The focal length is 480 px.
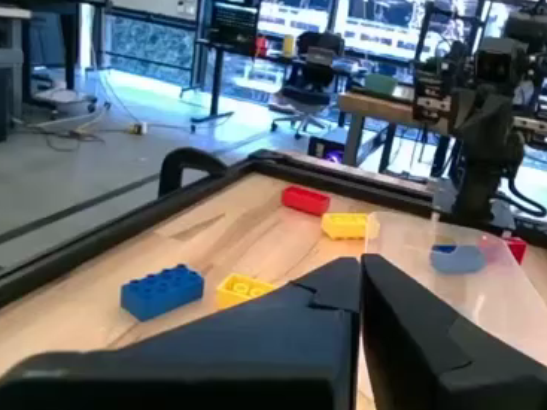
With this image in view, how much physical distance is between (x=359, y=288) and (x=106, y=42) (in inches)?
210.44

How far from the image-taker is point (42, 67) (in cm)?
421.3

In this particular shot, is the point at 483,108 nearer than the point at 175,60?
Yes

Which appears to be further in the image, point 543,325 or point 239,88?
point 239,88

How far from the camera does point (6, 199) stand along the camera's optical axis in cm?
254.1

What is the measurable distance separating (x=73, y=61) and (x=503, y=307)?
4.495 m

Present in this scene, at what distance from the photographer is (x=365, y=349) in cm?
9.5

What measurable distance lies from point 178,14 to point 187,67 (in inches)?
19.37

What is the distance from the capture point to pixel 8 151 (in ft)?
10.439

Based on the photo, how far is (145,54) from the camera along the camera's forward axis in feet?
15.690

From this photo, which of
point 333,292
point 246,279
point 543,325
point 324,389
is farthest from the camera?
point 246,279

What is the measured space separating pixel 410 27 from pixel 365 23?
37.8 centimetres

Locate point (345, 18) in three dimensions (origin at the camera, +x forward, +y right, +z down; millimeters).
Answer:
(4065, 618, -1602)

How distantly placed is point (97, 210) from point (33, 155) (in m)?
0.921

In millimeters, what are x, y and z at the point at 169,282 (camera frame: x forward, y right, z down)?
(435, -91, 68)

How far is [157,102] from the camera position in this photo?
468.3 centimetres

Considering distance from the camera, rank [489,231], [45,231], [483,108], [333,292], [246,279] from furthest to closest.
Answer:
[45,231] > [489,231] > [483,108] > [246,279] > [333,292]

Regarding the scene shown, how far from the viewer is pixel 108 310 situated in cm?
41.6

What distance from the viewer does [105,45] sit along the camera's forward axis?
490.6 centimetres

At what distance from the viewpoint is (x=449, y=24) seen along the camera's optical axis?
346.6 centimetres

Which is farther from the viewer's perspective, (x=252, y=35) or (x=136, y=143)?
(x=252, y=35)

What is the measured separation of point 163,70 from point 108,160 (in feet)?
5.846

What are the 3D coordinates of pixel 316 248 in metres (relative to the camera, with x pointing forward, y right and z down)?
(0.589, 0.054, 0.052)
